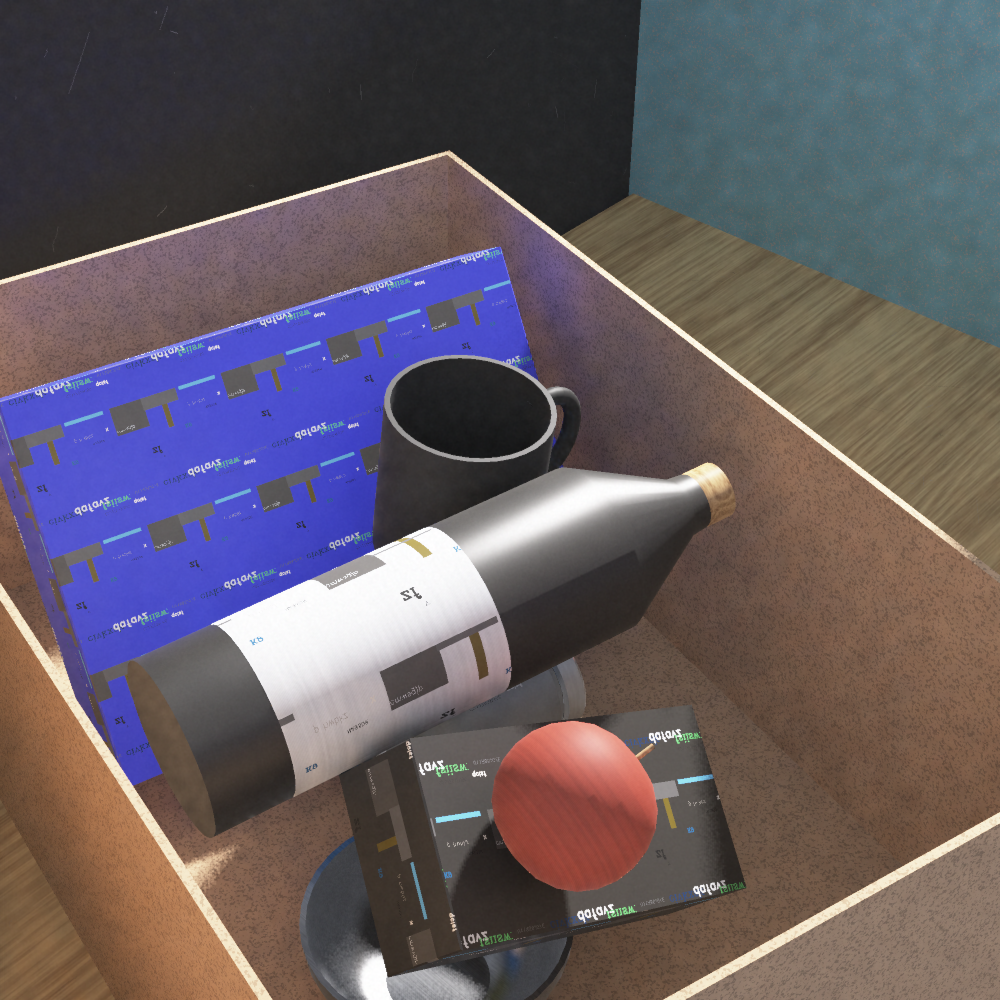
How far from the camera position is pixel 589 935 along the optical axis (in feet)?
3.145

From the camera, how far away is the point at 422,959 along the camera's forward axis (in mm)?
800

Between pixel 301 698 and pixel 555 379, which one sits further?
pixel 555 379

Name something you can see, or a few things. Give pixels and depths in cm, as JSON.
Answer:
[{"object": "mug", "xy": [463, 425], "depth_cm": 101.5}, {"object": "box", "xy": [469, 869], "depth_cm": 79.9}]

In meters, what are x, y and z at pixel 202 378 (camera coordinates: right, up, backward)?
(-0.160, 0.065, -0.984)

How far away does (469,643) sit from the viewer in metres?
0.842

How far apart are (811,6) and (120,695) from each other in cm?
75.8

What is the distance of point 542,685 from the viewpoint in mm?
1028

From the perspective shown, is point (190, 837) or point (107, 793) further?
point (190, 837)

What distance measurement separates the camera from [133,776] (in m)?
0.970

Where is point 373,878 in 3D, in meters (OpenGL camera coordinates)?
(-0.057, -0.170, -0.826)

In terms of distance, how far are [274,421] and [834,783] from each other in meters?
0.372

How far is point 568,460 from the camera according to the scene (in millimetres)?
1169

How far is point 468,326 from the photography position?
105.9 cm

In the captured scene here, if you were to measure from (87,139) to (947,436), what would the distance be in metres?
0.630

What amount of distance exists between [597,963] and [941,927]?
235 mm

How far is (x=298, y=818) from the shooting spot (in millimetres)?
1019

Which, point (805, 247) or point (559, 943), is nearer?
point (559, 943)
